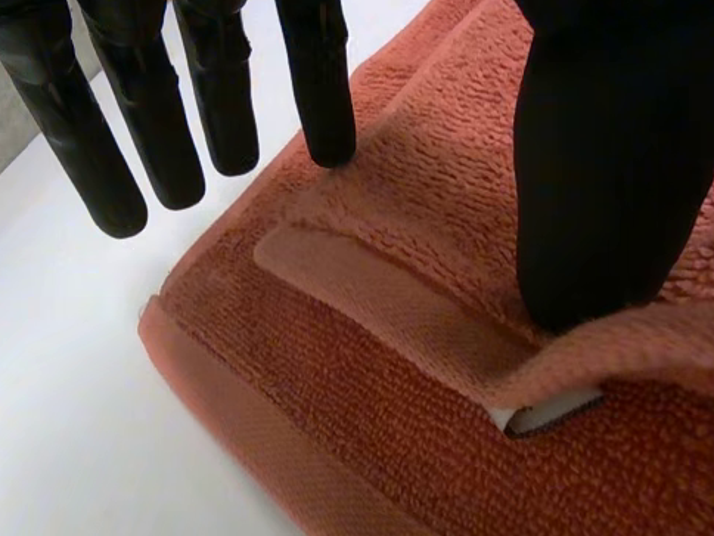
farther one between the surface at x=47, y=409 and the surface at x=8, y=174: the surface at x=8, y=174
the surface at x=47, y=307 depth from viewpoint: 24.3 cm
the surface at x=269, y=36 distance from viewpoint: 31.8 cm
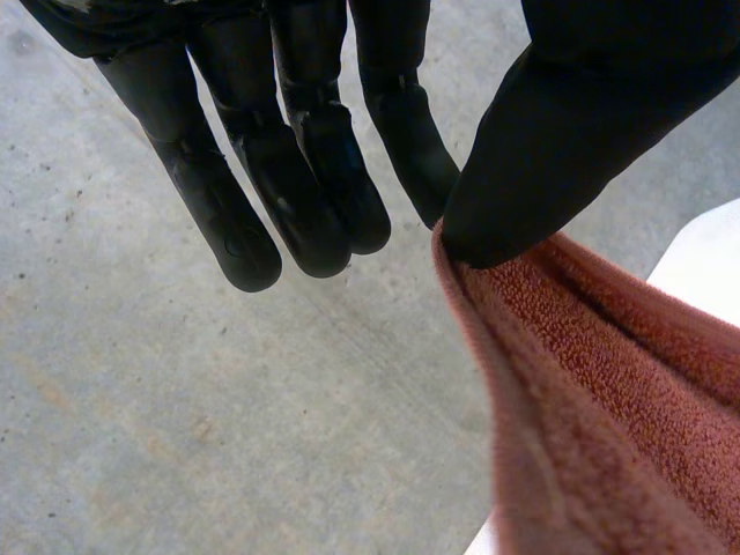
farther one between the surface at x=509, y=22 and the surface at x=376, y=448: the surface at x=509, y=22
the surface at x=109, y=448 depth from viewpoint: 61.0 cm
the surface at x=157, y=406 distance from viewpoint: 63.4 cm
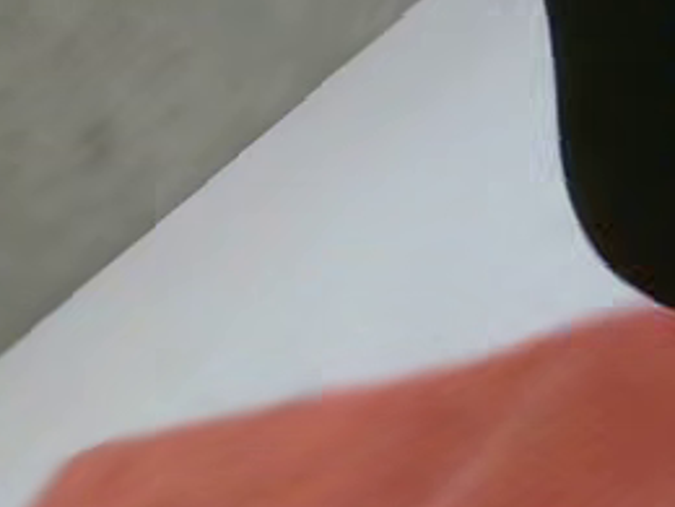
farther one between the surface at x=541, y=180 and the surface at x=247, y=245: the surface at x=247, y=245
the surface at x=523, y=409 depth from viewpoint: 34.1 cm
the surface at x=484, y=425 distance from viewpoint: 34.5 cm
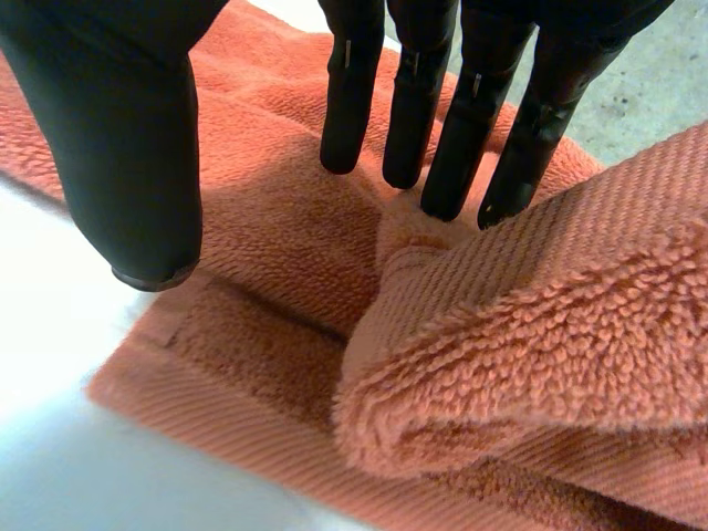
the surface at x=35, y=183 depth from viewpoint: 12.4 cm
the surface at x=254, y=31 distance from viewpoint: 25.4 cm
